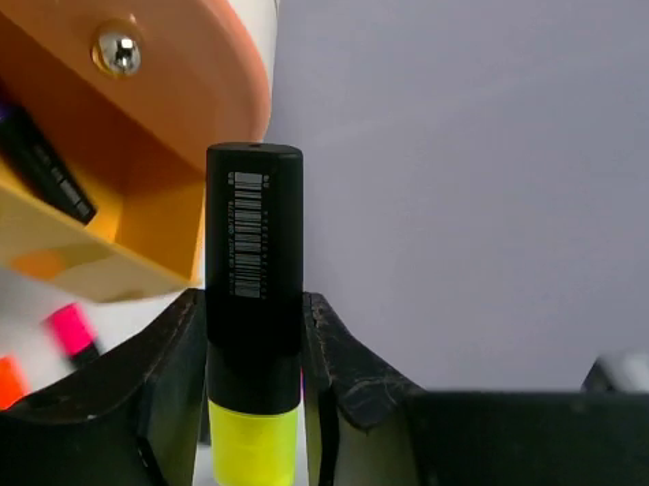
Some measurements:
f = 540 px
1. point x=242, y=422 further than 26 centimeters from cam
no
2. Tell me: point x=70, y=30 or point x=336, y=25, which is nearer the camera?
point x=70, y=30
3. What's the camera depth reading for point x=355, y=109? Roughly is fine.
69 centimeters
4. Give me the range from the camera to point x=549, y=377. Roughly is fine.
64 centimeters
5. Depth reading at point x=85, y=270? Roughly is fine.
27 centimeters
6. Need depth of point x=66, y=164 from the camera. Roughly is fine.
30 centimeters
